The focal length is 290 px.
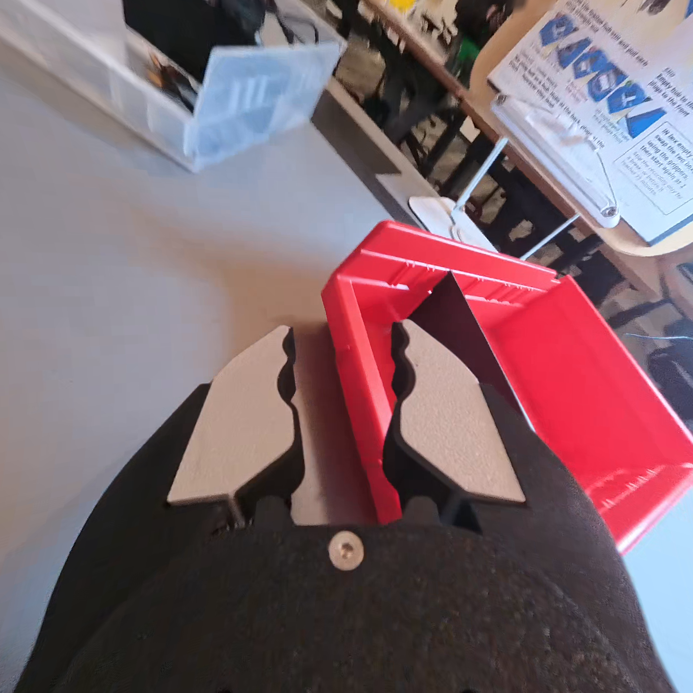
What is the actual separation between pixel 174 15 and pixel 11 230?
306 millimetres

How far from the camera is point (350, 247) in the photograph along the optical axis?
34.3cm

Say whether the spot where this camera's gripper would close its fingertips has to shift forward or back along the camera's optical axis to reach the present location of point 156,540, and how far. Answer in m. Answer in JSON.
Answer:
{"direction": "back", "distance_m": 0.090}

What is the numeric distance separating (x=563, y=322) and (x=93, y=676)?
1.372 ft

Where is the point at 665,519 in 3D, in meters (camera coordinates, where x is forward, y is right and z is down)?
(0.362, 0.397, 0.216)

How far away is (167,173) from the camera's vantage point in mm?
266

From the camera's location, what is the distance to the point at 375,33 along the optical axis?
60.63 inches

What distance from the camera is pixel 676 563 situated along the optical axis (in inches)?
12.93

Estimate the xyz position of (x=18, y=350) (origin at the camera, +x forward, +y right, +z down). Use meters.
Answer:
(0.155, -0.175, 0.002)

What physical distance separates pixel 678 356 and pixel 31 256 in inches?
95.55

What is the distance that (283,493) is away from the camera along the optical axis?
7.4cm

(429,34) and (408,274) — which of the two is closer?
(408,274)

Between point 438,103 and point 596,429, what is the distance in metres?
1.828

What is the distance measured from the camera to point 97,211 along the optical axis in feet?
0.706

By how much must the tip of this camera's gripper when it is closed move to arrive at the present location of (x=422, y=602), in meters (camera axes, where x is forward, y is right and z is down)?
(-0.101, 0.012, 0.047)

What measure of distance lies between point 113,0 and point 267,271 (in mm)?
357

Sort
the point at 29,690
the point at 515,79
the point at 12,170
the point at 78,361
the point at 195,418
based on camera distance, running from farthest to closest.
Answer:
the point at 515,79, the point at 12,170, the point at 78,361, the point at 195,418, the point at 29,690

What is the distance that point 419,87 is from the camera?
146.1 centimetres

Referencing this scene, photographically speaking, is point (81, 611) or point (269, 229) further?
point (269, 229)

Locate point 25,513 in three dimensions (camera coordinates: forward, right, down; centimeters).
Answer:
(12.9, -14.3, 7.4)

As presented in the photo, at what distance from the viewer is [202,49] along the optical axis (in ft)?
1.059

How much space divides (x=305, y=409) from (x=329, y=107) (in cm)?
55.9

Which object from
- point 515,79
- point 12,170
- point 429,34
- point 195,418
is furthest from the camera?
point 429,34

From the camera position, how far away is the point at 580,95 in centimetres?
33.6

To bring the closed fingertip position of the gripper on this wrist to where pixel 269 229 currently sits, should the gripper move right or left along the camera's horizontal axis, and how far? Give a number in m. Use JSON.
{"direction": "left", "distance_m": 0.077}

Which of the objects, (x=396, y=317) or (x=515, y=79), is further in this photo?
(x=515, y=79)

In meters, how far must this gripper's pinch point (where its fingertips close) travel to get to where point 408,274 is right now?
0.125
